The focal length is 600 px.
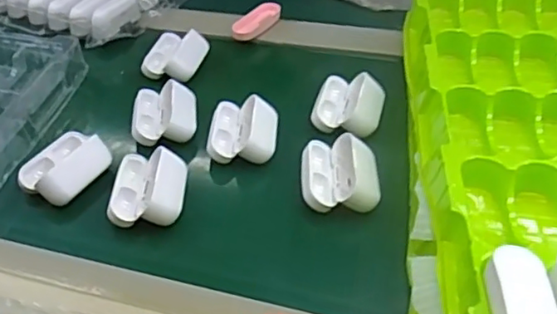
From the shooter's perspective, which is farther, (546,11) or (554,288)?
(546,11)

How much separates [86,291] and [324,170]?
0.648 feet

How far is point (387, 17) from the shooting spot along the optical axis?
0.659 meters

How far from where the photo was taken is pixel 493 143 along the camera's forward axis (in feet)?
1.433

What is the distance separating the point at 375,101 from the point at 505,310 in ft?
0.836

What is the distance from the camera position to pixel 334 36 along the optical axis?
2.114 feet

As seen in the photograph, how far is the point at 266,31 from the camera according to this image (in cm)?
62.0

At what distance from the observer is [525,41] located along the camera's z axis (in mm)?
496

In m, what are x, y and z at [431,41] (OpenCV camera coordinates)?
(0.119, -0.092, 0.493)

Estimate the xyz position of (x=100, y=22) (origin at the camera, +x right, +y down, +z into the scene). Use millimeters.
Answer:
(-184, -139, 597)

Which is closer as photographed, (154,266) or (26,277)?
(26,277)

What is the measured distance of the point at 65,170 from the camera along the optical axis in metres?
0.447

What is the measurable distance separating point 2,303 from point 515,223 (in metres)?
0.318

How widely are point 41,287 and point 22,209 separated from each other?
0.104 meters

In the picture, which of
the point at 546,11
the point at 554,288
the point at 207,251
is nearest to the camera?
the point at 554,288

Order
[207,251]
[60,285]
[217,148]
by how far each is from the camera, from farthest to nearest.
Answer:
1. [217,148]
2. [207,251]
3. [60,285]

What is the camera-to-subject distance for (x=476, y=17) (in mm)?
554

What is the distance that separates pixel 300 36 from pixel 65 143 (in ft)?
0.924

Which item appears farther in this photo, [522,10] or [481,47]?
[522,10]

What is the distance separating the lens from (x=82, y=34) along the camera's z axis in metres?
0.624

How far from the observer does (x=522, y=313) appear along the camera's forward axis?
11.46 inches

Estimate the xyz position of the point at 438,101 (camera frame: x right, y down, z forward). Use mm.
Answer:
(110, -39, 441)

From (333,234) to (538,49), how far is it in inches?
8.64
